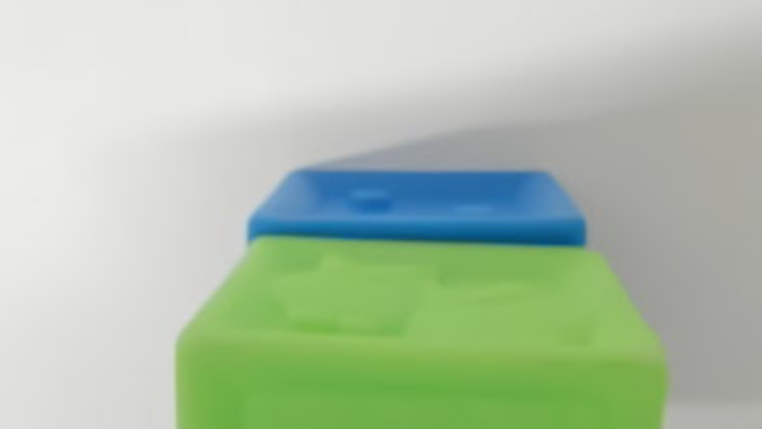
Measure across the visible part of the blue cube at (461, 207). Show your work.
True size ~ 5.3 cm
Edges: (262, 205), (578, 209)
Apparent size = sqrt((578 - 262)**2 + (209 - 205)**2) = 316 px
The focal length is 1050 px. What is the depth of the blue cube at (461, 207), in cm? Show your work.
Distance = focal length * true size / apparent size = 1050 * 5.3 / 316 = 17.6 cm
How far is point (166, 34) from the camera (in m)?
0.20
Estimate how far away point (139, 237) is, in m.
0.21
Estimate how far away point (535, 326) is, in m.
0.12
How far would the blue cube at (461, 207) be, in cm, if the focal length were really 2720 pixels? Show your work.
Distance = focal length * true size / apparent size = 2720 * 5.3 / 316 = 45.6 cm
